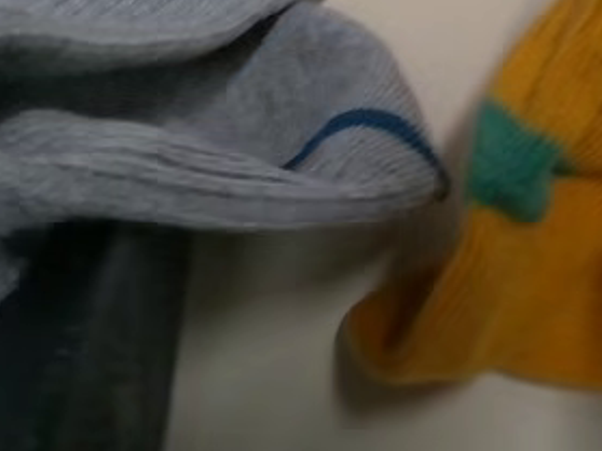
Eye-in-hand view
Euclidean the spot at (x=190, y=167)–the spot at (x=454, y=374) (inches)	1.7
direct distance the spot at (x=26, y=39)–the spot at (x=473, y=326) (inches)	2.2
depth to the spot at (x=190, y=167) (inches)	3.2
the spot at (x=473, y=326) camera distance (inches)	3.8
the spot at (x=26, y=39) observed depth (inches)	3.1
